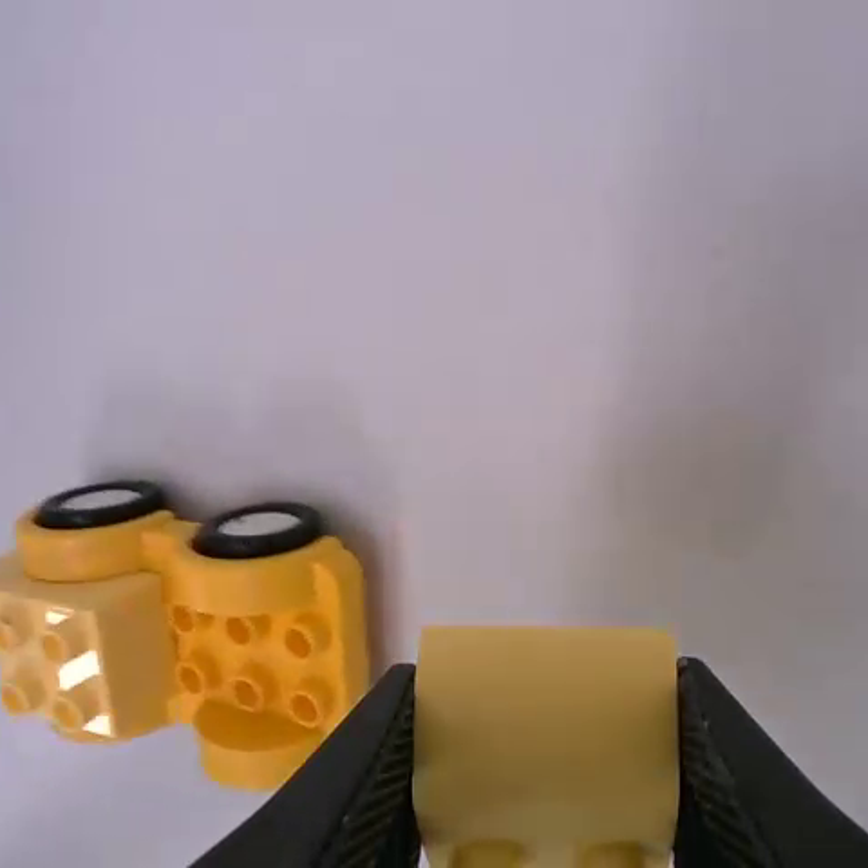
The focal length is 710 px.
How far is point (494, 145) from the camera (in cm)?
13.6
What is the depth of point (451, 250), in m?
0.14
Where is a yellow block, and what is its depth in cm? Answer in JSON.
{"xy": [547, 727], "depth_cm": 8.1}
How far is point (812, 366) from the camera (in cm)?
12.7
